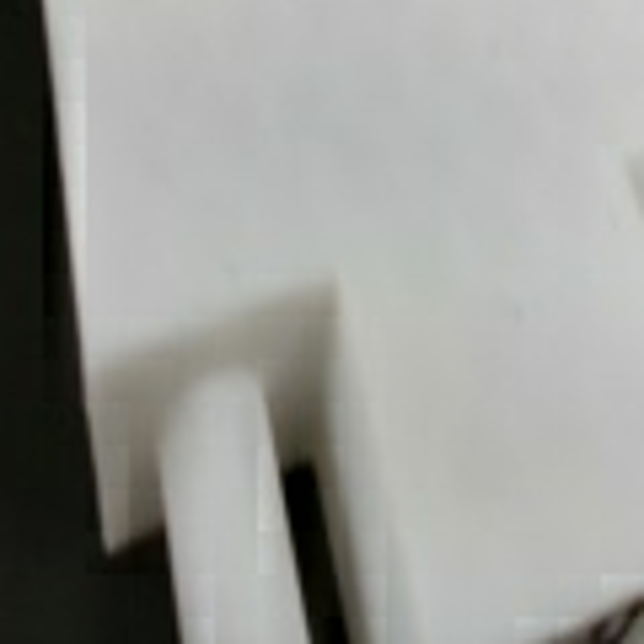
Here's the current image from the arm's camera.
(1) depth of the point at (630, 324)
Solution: Around 10.3 cm
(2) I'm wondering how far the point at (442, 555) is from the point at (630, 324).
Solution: Around 2.9 cm
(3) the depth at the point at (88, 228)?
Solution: Around 10.0 cm
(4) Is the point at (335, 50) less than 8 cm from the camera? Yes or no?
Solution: No
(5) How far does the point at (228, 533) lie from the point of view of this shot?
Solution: Around 10.0 cm
